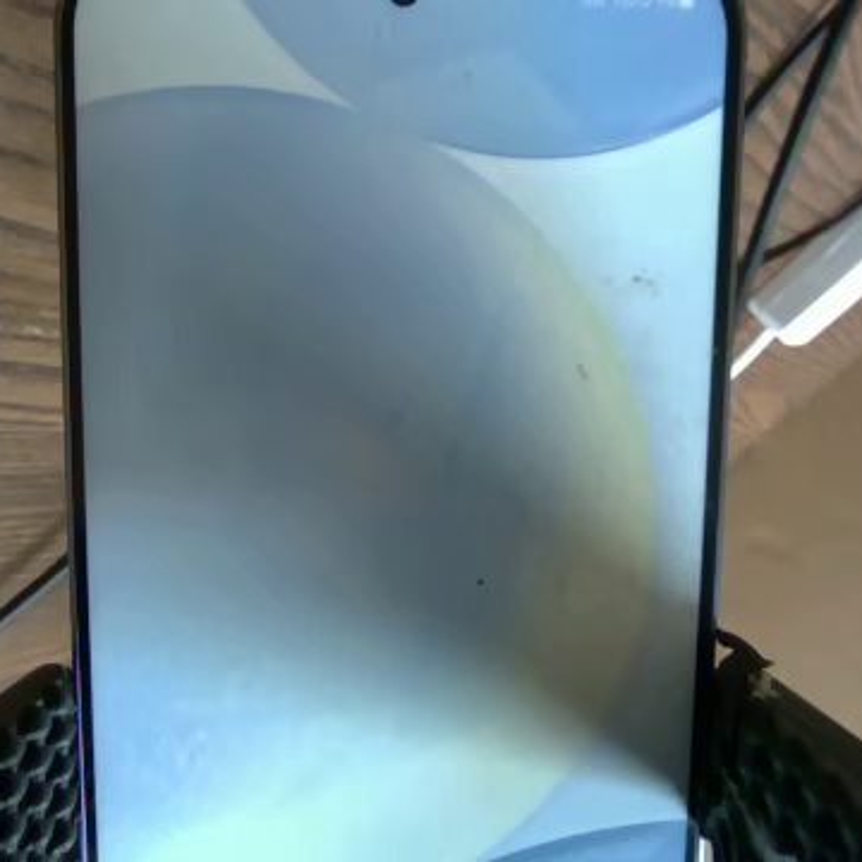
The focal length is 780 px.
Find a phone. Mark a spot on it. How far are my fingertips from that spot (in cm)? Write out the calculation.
Where the fingertips would meet: pixel (355, 708), depth ≈ 9.5 cm
Phone: pixel (396, 207), depth ≈ 7.8 cm
Ahead = object depth − fingertip depth = 7.8 − 9.5 = -1.7 cm
Right of the fingertips ≈ 0.4 cm
Down from the fingertips ≈ -5.6 cm
Distance = √(ahead² + right² + down²) = √((-1.7)² + 0.4² + (-5.6)²) = 5.9 cm
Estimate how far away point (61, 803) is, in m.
0.085
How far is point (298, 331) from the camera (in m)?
0.079
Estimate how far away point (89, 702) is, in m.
0.086
